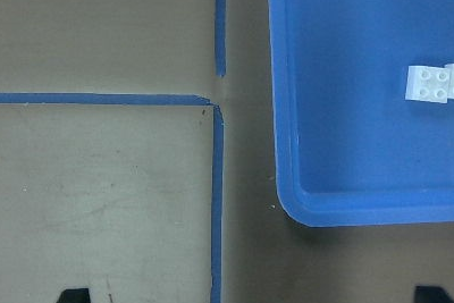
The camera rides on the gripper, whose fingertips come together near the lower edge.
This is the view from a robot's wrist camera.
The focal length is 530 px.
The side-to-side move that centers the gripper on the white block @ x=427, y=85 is 18.3 centimeters right.
